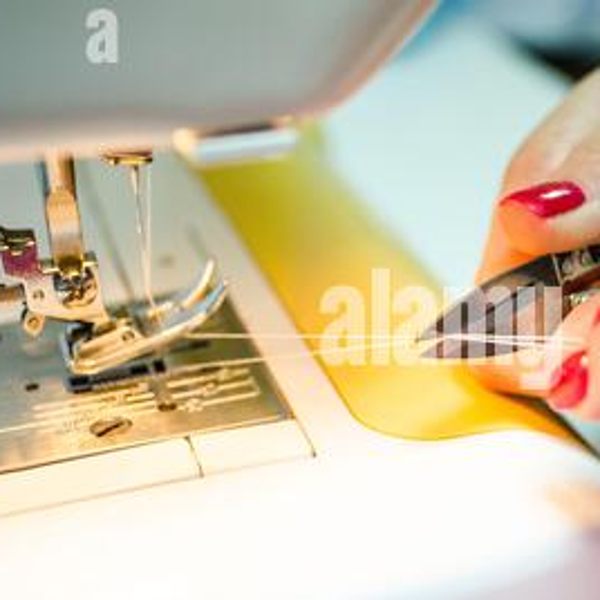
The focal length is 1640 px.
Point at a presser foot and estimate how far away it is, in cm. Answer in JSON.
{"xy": [144, 327], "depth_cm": 36.2}
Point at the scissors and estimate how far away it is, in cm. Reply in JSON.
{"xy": [594, 269], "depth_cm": 37.0}
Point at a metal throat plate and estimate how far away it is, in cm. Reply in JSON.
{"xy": [108, 404], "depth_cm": 34.4}
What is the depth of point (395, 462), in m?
0.328
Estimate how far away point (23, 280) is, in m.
0.338
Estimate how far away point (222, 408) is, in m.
0.343
